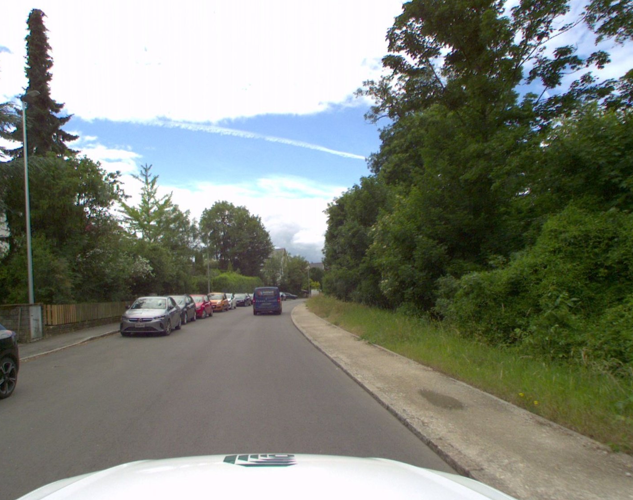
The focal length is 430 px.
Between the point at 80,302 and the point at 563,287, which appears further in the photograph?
the point at 80,302

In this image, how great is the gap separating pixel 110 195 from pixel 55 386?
546 inches

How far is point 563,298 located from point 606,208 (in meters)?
3.16

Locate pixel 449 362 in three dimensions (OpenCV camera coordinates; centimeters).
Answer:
(219, 190, 763)

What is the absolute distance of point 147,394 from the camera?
609 cm

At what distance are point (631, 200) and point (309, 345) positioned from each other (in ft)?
28.7

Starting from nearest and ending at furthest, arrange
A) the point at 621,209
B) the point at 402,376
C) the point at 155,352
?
1. the point at 402,376
2. the point at 155,352
3. the point at 621,209

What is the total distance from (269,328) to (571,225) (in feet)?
36.1

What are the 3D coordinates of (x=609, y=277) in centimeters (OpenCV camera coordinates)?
(656, 68, 1103)

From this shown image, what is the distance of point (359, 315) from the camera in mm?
17787

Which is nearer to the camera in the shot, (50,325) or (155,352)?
(155,352)

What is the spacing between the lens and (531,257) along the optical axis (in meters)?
11.7

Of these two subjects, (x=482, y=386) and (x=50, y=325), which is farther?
(x=50, y=325)

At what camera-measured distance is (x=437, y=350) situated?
854 centimetres

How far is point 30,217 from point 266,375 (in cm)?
1502

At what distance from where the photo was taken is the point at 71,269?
17270 millimetres

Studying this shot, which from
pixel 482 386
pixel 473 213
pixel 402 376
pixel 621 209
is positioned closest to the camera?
pixel 482 386

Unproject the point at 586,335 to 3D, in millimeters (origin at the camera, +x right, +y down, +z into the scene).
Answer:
(4856, 1586, 8711)

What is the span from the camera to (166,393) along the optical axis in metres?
6.41

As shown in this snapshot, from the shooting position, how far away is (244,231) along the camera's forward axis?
71083 millimetres

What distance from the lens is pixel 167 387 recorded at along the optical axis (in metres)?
6.53

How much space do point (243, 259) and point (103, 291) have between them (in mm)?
53434

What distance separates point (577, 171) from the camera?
12.9 metres
